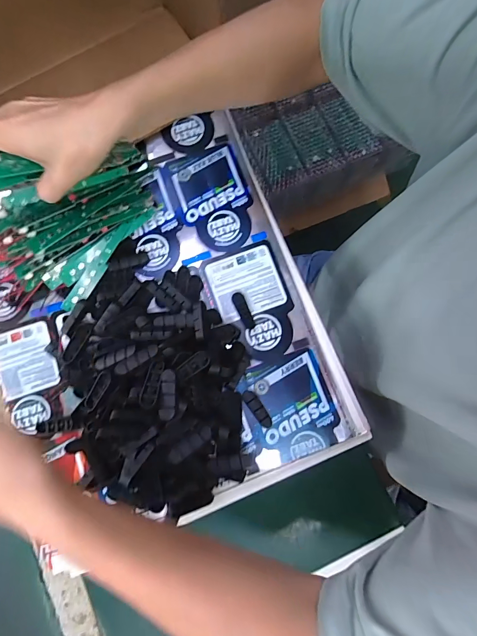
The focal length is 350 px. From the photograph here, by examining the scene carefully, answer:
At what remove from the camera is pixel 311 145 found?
88.5 cm

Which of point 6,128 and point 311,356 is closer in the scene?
point 6,128

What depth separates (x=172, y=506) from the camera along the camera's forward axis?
374 millimetres

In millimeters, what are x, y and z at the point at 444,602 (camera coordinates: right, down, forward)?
(122, 168, 206)

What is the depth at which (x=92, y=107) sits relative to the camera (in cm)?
29.8

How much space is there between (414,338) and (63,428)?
1.296 feet

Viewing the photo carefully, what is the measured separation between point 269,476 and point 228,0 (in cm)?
99.7

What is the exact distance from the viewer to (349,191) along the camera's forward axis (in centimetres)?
95.9

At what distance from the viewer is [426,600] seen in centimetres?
21.2

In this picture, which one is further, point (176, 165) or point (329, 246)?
point (329, 246)

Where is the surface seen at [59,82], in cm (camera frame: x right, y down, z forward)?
(-26.3, -34.5, 51.1)

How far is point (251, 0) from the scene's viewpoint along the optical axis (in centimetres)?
82.4

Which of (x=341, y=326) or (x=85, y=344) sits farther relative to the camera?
(x=341, y=326)

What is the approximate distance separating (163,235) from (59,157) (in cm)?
15.5

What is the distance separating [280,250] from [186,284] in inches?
4.96

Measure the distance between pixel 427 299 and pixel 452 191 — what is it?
10.2cm

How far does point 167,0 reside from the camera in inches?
19.22

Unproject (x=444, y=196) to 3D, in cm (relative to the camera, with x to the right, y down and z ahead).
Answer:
(18.4, -10.8, 31.1)

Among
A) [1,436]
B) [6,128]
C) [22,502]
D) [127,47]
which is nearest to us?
[22,502]

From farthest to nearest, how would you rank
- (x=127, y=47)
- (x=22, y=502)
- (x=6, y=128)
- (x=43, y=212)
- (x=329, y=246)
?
1. (x=329, y=246)
2. (x=127, y=47)
3. (x=43, y=212)
4. (x=6, y=128)
5. (x=22, y=502)

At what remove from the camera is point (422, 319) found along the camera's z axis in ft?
1.167

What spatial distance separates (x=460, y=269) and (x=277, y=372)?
216 mm

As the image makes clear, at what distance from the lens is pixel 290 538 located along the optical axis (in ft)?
1.311
